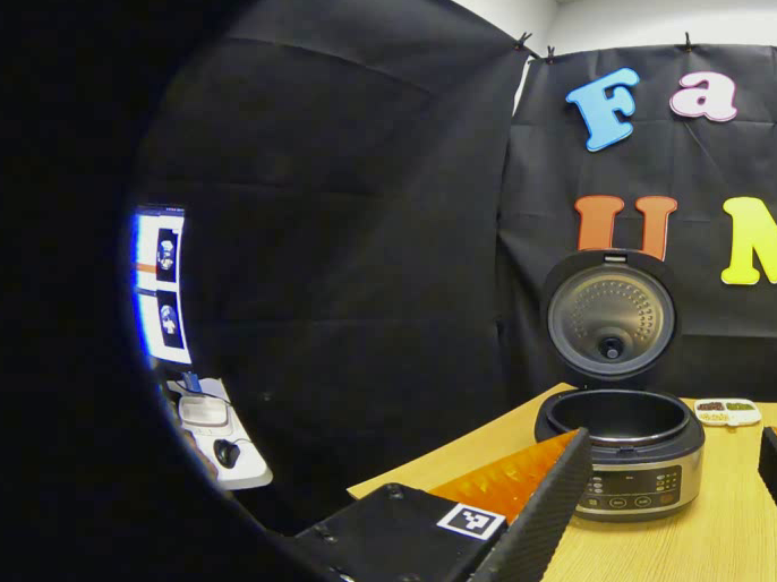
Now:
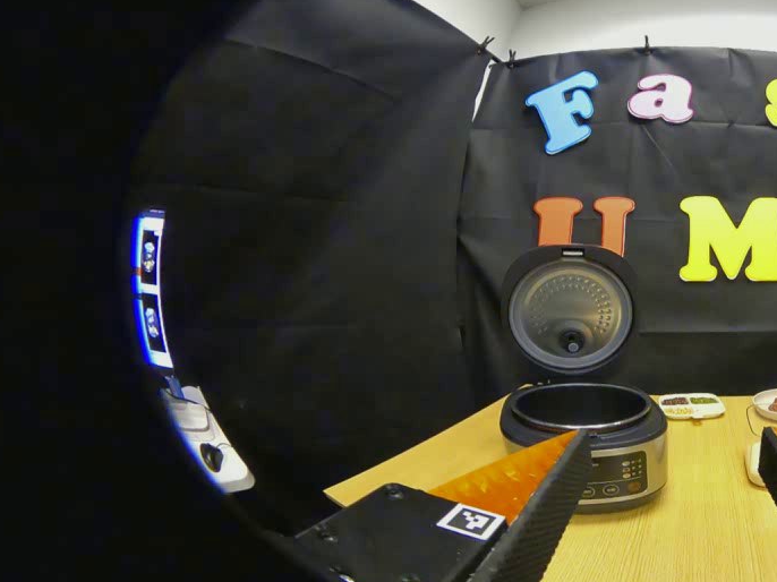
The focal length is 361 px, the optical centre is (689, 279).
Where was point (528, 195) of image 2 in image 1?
[569, 192]
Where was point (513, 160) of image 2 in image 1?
[554, 156]
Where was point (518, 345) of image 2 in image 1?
[556, 350]
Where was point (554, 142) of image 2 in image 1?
[595, 139]
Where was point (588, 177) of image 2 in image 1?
[630, 175]
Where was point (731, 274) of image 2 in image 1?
[773, 278]
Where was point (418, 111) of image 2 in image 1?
[454, 107]
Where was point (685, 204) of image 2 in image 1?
[729, 205]
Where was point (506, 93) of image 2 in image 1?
[546, 89]
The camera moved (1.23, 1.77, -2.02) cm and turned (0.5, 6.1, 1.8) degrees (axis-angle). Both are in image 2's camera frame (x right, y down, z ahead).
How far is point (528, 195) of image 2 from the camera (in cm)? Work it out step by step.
In image 1: (569, 192)
Lens distortion: too large to triangulate
Depth by eye ≈ 111.6 cm
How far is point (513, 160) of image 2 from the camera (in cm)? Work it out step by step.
In image 1: (554, 156)
Lens distortion: too large to triangulate
Depth by eye ≈ 110.9 cm
